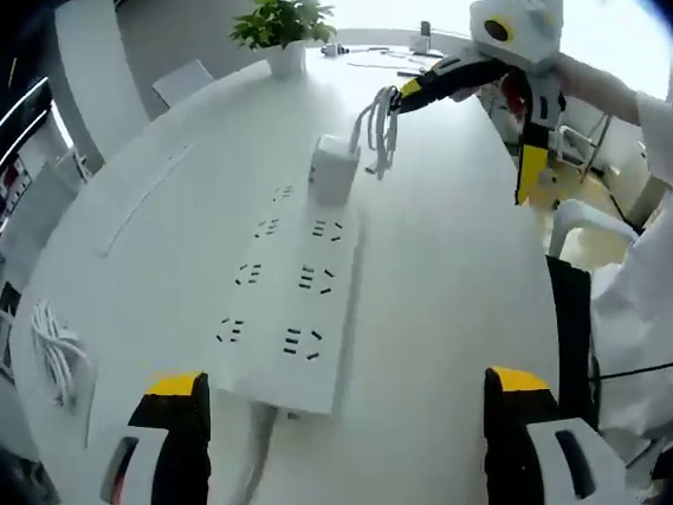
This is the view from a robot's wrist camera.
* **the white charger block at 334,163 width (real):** 1.3 inches
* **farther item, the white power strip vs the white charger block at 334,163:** The white charger block
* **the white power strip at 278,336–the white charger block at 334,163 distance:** 4.9 inches
